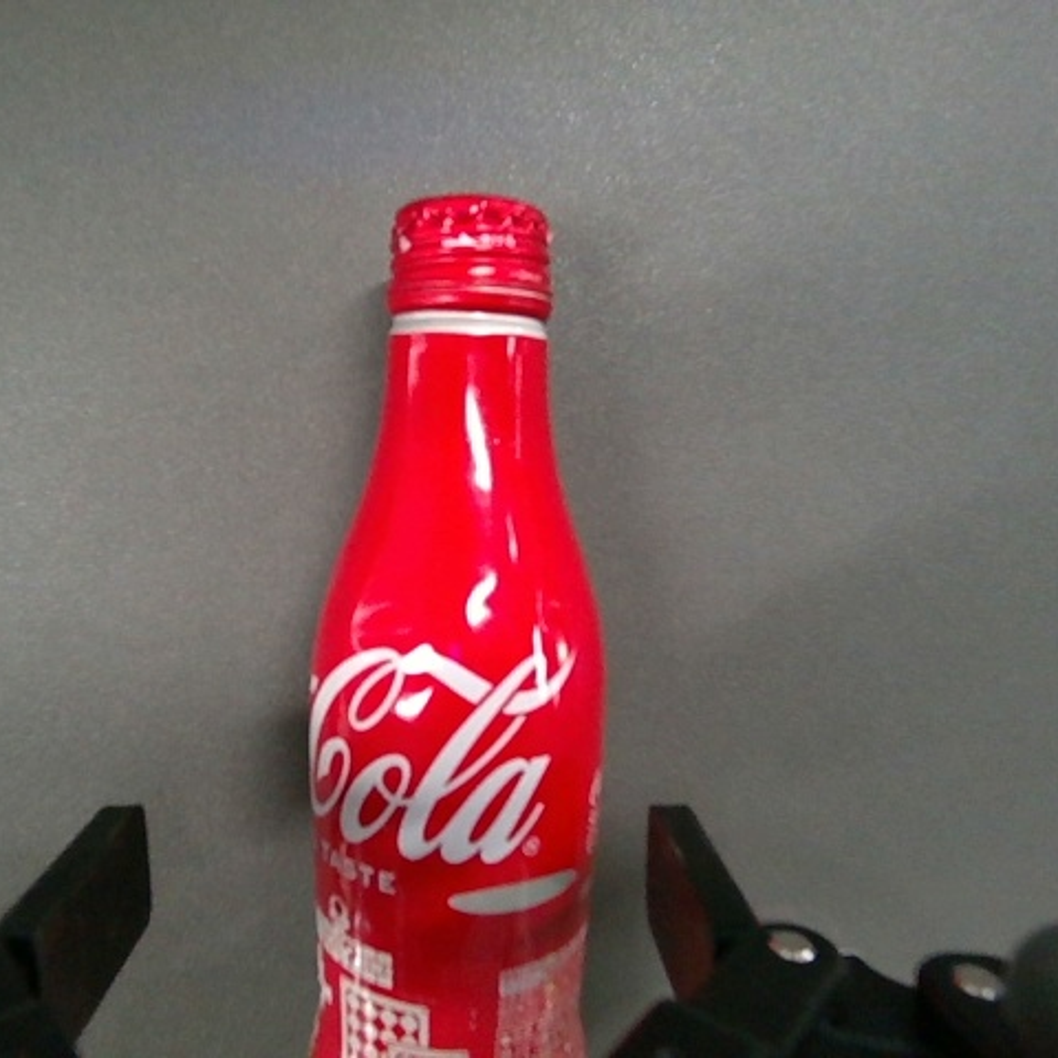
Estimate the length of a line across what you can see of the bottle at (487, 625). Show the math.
Physical span ≈ 4.6 cm
Endpoints: (320, 625), (598, 625)
Span in the image = 598 - 320 = 278 px
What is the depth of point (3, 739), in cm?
17.5
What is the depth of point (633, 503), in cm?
17.6
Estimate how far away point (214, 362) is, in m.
0.17
